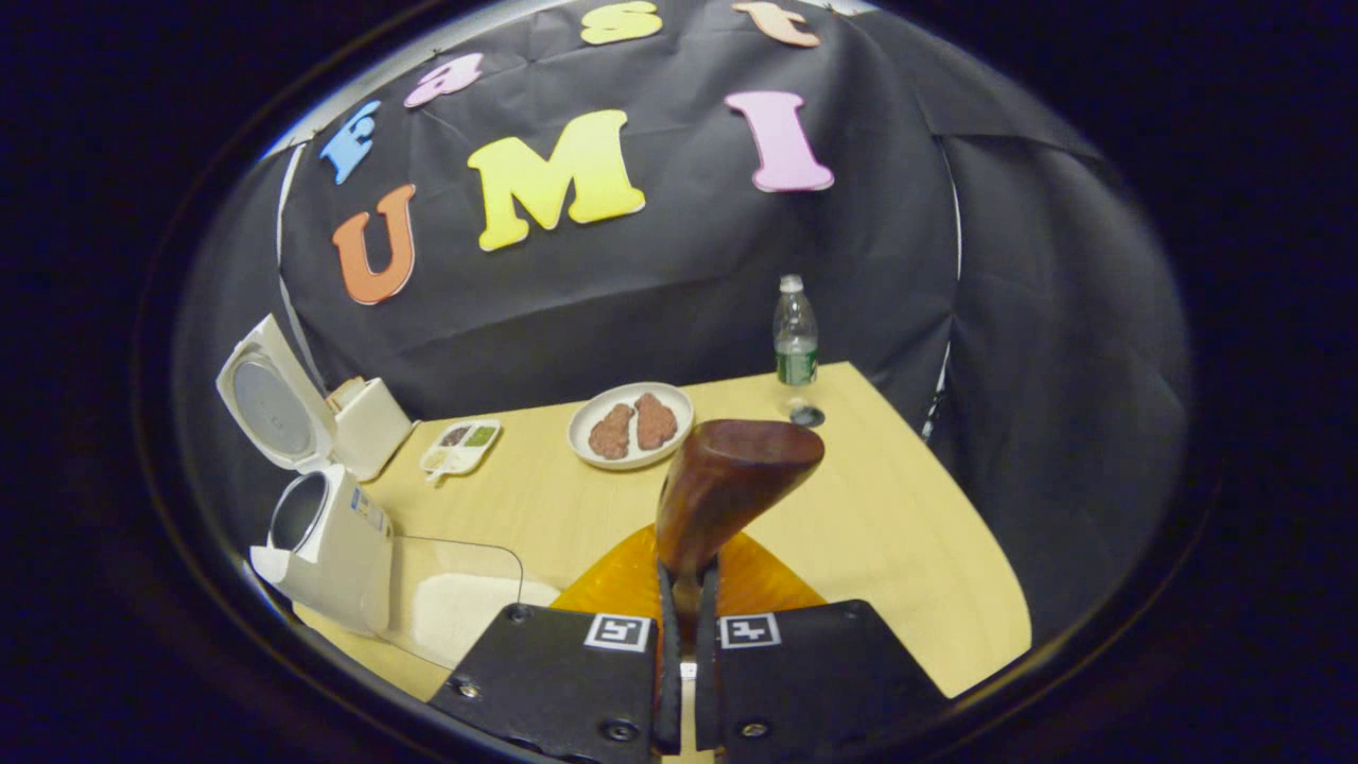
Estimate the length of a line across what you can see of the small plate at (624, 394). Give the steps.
Actual size ≈ 20.5 cm
Edge pixels: (569, 443), (693, 409)
Size in the image = sqrt((693 - 569)^2 + (443 - 409)^2) = 129 px
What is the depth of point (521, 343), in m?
0.680
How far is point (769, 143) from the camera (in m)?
0.497
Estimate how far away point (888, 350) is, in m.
0.719
